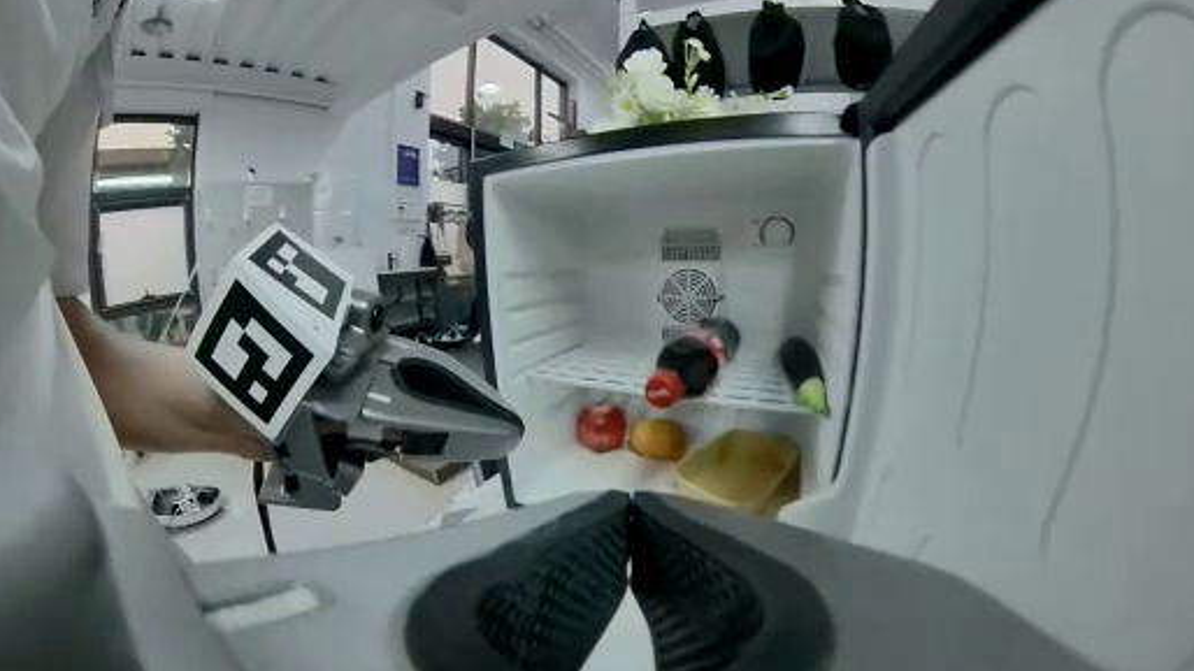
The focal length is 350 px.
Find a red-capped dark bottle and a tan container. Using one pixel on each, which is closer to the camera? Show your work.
Red-capped dark bottle: pixel (693, 358), depth ≈ 32.5 cm
Tan container: pixel (746, 470), depth ≈ 46.6 cm
Comparison: 32.5 < 46.6
Closer to the camera: red-capped dark bottle
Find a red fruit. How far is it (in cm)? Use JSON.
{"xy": [600, 426], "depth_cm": 53.5}
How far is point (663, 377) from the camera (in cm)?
28.3
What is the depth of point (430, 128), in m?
3.591
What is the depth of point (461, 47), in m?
1.871
